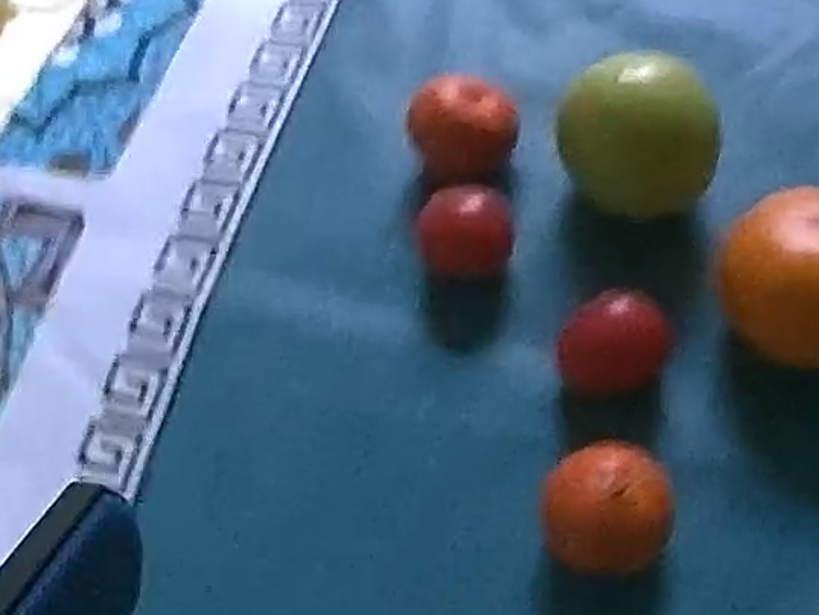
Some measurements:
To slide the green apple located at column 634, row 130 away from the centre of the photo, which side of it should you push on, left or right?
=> left
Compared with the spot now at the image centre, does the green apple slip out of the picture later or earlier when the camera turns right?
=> later
